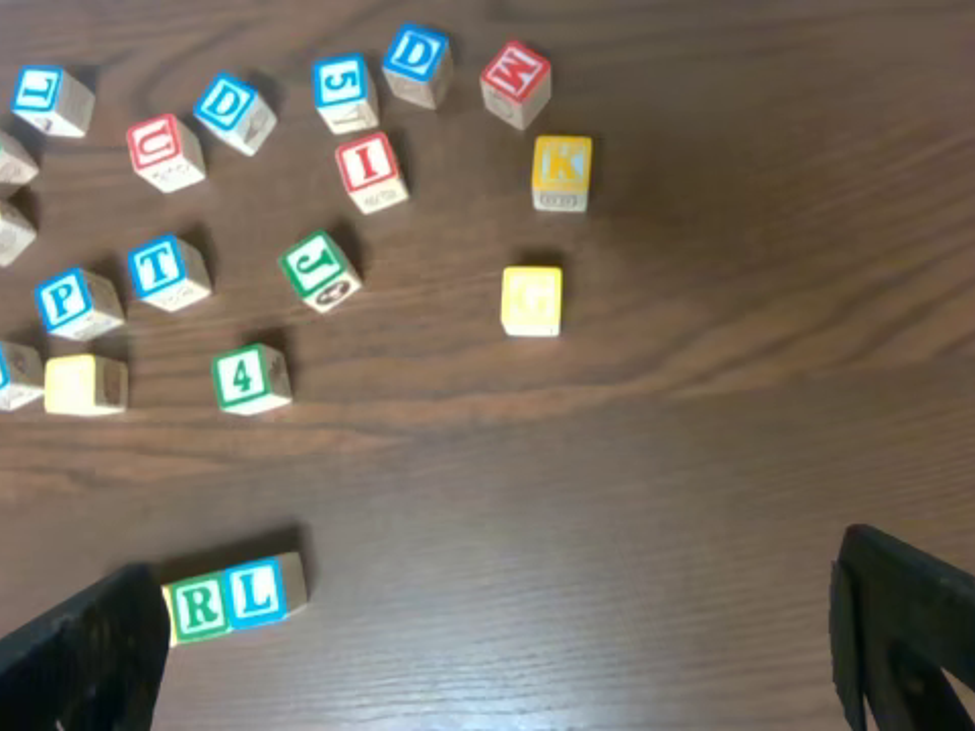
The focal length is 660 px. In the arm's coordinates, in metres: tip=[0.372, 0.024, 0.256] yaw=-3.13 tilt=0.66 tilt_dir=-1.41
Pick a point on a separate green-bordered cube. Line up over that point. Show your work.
Separate green-bordered cube: pixel (315, 264)
Going straight down, the gripper lands at: (539, 538)
Error right in the image: about -0.117 m
Error up in the image: about 0.144 m
Image right, in the arm's axes = (cos(yaw), sin(yaw)) = (cos(-3.13), sin(-3.13)) = (-1.000, -0.012)
Image up, in the arm's axes = (-sin(yaw), cos(yaw)) = (0.012, -1.000)
Move = error right * image right + error up * image up = -0.117 * (-1.000, -0.012) + 0.144 * (0.012, -1.000) = (0.119, -0.143) m
Target = tip + move = (0.372, 0.024) + (0.119, -0.143) = (0.491, -0.119) m
Distance to move = sqrt(0.119^2 + (-0.143)^2) = 0.186 m
Already lined up (within 0.02 m)? 0.186 >= 0.02, so no
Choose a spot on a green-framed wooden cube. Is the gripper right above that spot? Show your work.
Green-framed wooden cube: pixel (252, 384)
Going straight down, the gripper lands at: (539, 538)
Error right in the image: about -0.149 m
Error up in the image: about 0.080 m
Image right, in the arm's axes = (cos(yaw), sin(yaw)) = (cos(-3.13), sin(-3.13)) = (-1.000, -0.012)
Image up, in the arm's axes = (-sin(yaw), cos(yaw)) = (0.012, -1.000)
Move = error right * image right + error up * image up = -0.149 * (-1.000, -0.012) + 0.080 * (0.012, -1.000) = (0.150, -0.078) m
Target = tip + move = (0.372, 0.024) + (0.150, -0.078) = (0.522, -0.054) m
Distance to move = sqrt(0.150^2 + (-0.078)^2) = 0.169 m
Lined up (within 0.02 m)? 0.169 >= 0.02, so no
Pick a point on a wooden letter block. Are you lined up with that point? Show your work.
Wooden letter block: pixel (53, 100)
Going straight down, the gripper lands at: (539, 538)
Error right in the image: about -0.289 m
Error up in the image: about 0.257 m
Image right, in the arm's axes = (cos(yaw), sin(yaw)) = (cos(-3.13), sin(-3.13)) = (-1.000, -0.012)
Image up, in the arm's axes = (-sin(yaw), cos(yaw)) = (0.012, -1.000)
Move = error right * image right + error up * image up = -0.289 * (-1.000, -0.012) + 0.257 * (0.012, -1.000) = (0.292, -0.254) m
Target = tip + move = (0.372, 0.024) + (0.292, -0.254) = (0.664, -0.230) m
Distance to move = sqrt(0.292^2 + (-0.254)^2) = 0.387 m
Lined up (within 0.02 m)? 0.387 >= 0.02, so no
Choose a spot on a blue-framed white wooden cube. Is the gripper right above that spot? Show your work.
Blue-framed white wooden cube: pixel (344, 82)
Going straight down, the gripper lands at: (539, 538)
Error right in the image: about -0.105 m
Error up in the image: about 0.252 m
Image right, in the arm's axes = (cos(yaw), sin(yaw)) = (cos(-3.13), sin(-3.13)) = (-1.000, -0.012)
Image up, in the arm's axes = (-sin(yaw), cos(yaw)) = (0.012, -1.000)
Move = error right * image right + error up * image up = -0.105 * (-1.000, -0.012) + 0.252 * (0.012, -1.000) = (0.108, -0.251) m
Target = tip + move = (0.372, 0.024) + (0.108, -0.251) = (0.480, -0.227) m
Distance to move = sqrt(0.108^2 + (-0.251)^2) = 0.273 m
Lined up (within 0.02 m)? 0.273 >= 0.02, so no
